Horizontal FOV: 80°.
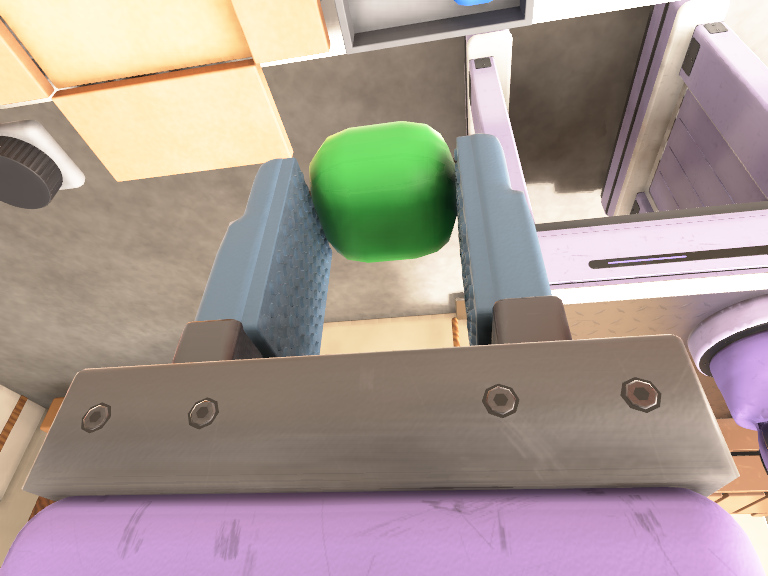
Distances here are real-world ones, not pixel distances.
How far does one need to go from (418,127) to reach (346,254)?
4.0 cm

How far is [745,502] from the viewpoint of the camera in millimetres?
911

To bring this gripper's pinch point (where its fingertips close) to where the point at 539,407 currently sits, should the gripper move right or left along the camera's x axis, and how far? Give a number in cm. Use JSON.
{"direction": "right", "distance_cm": 2.0}

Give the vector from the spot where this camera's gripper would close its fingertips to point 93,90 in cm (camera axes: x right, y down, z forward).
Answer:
(-23.8, -13.8, 24.7)

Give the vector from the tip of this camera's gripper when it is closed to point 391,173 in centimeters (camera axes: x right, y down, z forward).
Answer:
(0.1, -0.4, -1.8)

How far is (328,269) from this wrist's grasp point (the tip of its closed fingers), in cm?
2.7

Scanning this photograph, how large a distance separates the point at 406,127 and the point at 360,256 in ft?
0.12

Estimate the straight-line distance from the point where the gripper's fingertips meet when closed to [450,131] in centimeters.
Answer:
147.9

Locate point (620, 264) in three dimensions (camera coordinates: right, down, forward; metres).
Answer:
(0.330, -0.033, 0.642)

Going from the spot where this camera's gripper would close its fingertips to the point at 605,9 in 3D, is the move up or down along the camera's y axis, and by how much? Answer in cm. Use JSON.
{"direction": "up", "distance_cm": 19.3}

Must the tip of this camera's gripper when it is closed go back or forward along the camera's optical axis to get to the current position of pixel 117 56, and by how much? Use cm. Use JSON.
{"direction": "forward", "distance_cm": 23.6}

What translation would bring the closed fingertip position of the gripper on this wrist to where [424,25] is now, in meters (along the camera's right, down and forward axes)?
(0.030, -0.172, 0.214)

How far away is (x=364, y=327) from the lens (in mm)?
2376

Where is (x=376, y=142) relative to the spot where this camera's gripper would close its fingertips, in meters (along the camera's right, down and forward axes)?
(-0.002, -0.012, -0.016)

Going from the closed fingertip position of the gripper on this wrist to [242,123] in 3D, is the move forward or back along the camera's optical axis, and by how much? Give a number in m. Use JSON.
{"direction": "forward", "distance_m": 0.267}

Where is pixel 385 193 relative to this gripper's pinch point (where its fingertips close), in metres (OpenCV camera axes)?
(0.000, 0.001, -0.017)

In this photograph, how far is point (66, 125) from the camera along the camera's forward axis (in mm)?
1519

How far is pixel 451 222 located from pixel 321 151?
0.129 feet

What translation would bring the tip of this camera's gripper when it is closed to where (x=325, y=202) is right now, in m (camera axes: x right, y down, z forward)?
(-0.015, 0.002, -0.012)

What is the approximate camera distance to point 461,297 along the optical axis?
2185mm
